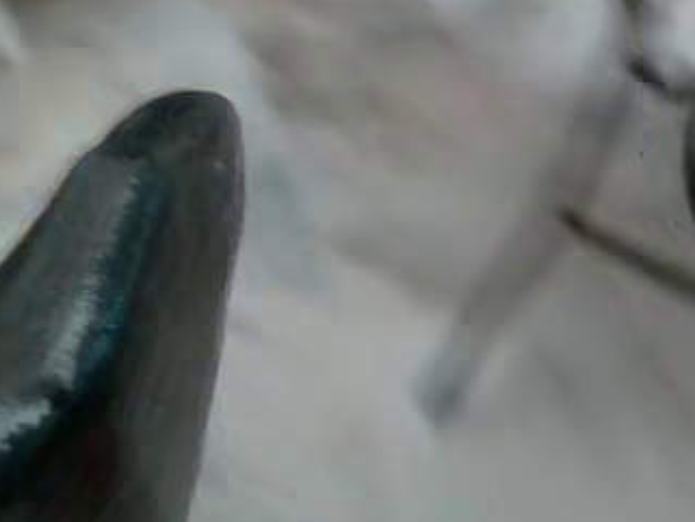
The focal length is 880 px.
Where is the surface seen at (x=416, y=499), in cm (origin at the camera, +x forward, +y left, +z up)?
(91.3, -6.8, -23.8)

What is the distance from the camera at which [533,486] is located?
0.905 m

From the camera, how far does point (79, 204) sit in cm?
6.7

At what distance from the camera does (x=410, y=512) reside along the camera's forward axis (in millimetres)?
906

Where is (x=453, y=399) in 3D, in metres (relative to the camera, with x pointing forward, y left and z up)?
(0.972, -0.113, -0.149)

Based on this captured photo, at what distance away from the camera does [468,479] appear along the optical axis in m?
0.918

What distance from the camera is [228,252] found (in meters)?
0.090

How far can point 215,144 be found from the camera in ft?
0.277

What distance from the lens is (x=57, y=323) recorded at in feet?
0.193

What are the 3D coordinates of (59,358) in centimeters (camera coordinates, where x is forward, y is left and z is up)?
(5.7, 1.8, -0.6)

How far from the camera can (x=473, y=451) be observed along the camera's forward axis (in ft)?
3.065

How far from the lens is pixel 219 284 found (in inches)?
3.44
